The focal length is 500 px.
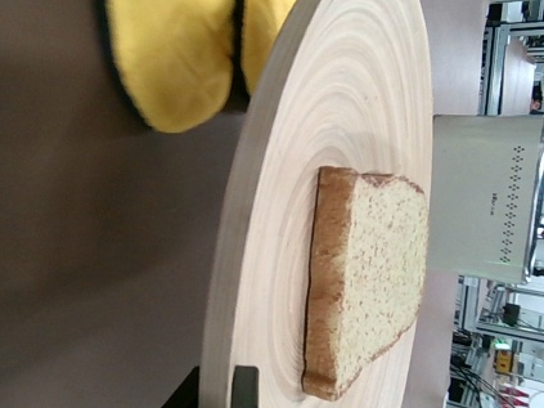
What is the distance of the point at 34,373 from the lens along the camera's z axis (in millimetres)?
205

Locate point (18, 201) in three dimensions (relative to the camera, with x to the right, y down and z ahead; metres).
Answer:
(-0.101, -0.001, 0.193)

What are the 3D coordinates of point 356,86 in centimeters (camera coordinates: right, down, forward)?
(4.0, -5.6, 24.2)

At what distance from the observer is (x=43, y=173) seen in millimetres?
202

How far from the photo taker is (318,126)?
217 mm

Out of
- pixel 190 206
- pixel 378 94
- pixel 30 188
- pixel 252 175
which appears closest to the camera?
pixel 252 175

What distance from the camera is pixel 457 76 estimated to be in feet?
3.37

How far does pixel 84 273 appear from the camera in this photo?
8.91 inches

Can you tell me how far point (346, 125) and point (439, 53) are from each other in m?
0.70

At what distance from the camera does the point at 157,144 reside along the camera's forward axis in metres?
0.26

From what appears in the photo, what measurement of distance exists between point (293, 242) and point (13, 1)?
14.4 centimetres

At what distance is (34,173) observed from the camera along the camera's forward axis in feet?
0.65

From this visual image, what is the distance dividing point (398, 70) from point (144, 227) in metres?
0.16

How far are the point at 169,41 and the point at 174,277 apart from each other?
0.422 ft

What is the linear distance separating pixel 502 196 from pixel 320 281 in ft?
1.88

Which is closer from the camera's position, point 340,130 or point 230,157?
point 340,130

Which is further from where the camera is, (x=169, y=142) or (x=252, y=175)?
(x=169, y=142)

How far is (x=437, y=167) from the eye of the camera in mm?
756

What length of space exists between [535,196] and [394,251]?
515 mm

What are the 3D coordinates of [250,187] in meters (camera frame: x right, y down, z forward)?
(-0.006, -0.004, 0.131)

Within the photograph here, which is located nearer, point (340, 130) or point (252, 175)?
point (252, 175)

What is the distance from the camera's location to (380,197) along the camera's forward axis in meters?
0.25

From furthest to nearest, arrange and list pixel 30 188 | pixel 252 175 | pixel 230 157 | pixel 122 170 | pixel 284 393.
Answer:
1. pixel 230 157
2. pixel 122 170
3. pixel 284 393
4. pixel 30 188
5. pixel 252 175
